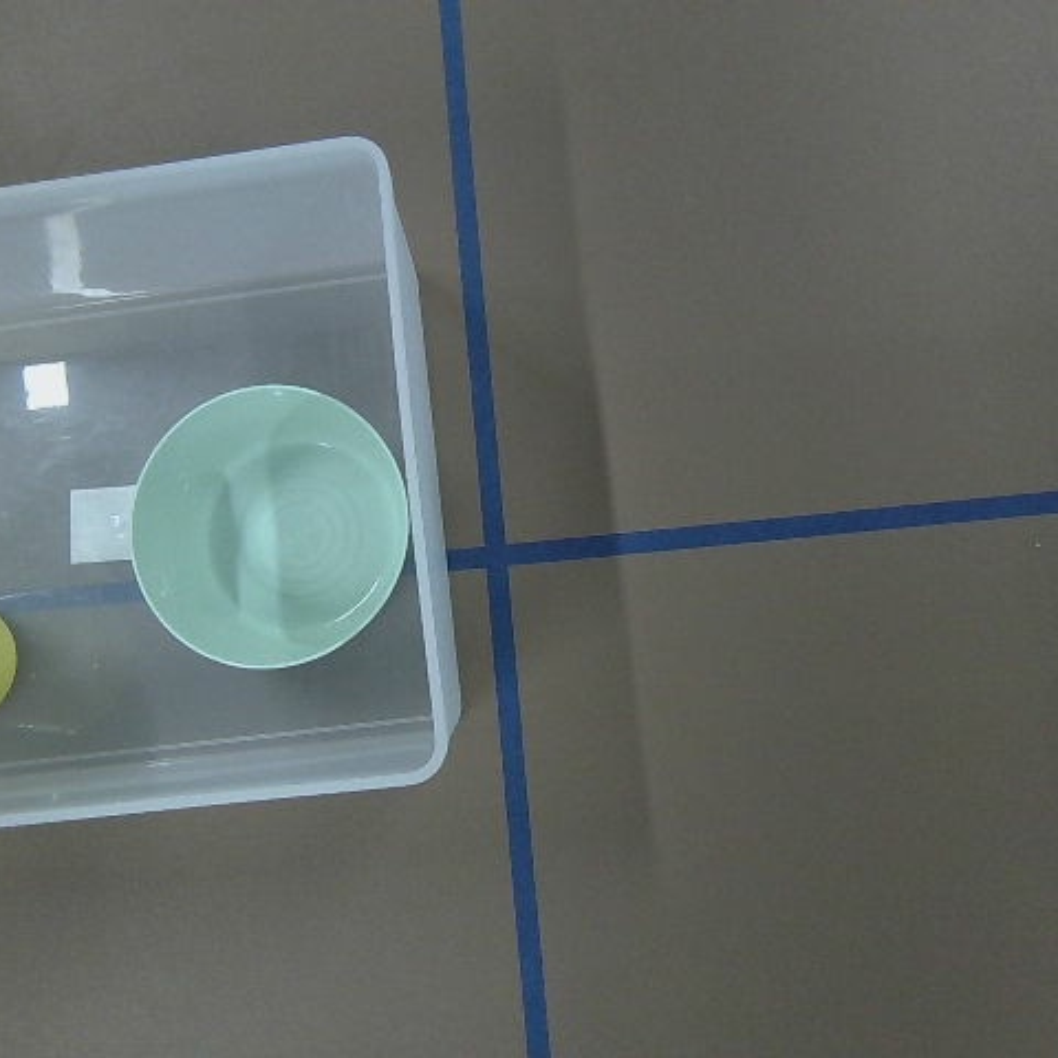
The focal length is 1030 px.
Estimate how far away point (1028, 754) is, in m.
0.448
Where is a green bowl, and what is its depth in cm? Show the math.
Location: (270, 519)
Opposite edges: (270, 386), (270, 666)
Apparent size = 666 - 386 = 280 px
Physical size ~ 12.1 cm
Distance from the camera = focal length * physical size / apparent size = 1030 * 12.1 / 280 = 44.5 cm
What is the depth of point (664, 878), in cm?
45.2
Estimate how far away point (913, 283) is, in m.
0.472
